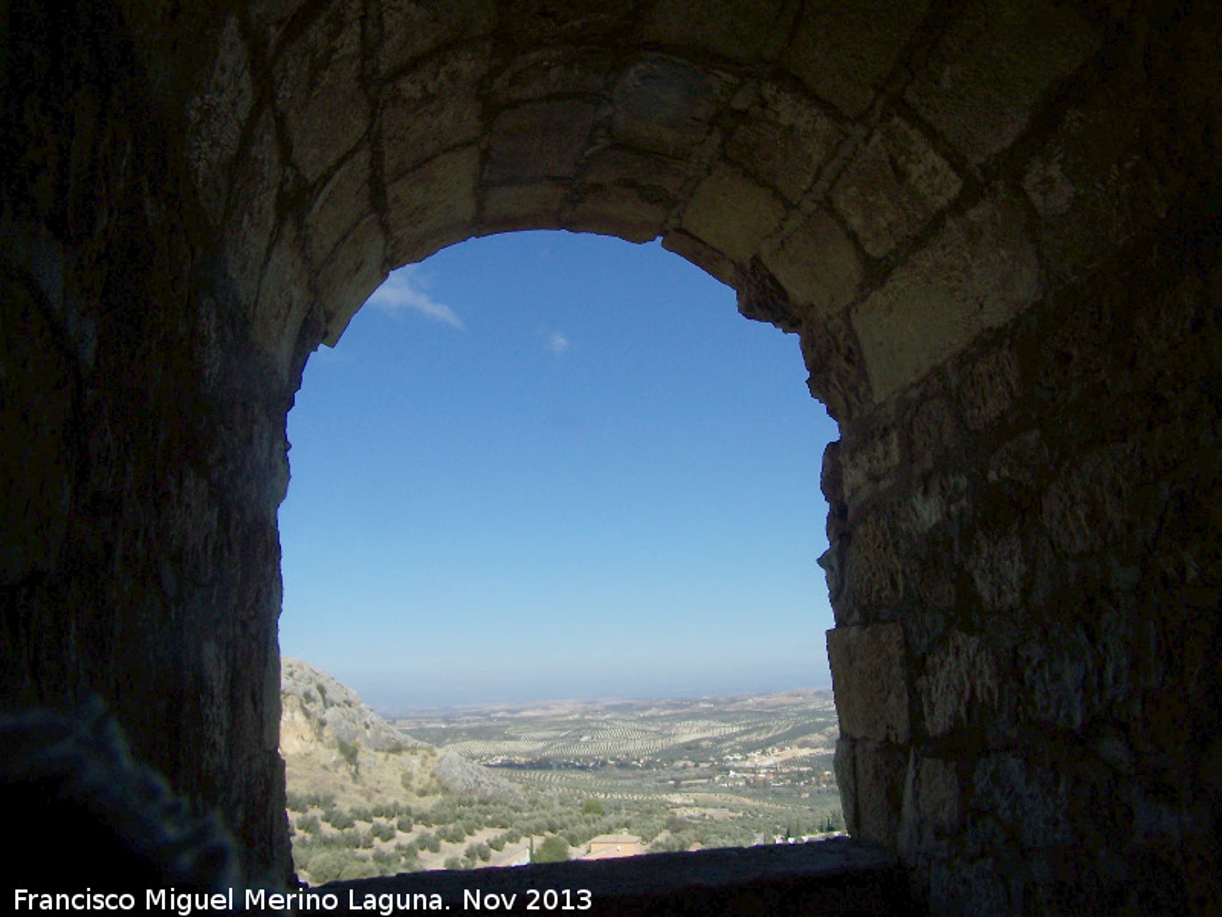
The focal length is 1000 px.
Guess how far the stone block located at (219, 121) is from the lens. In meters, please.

The depth is 2.02 m.

